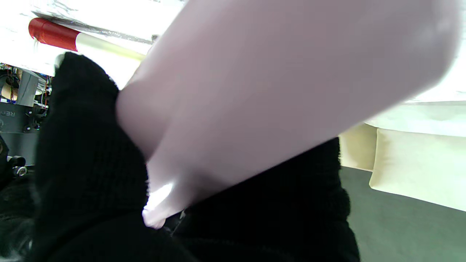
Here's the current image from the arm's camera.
gripper opening for the red-tipped handle: 3.2 centimetres
the red-tipped handle distance to camera: 27.7 centimetres
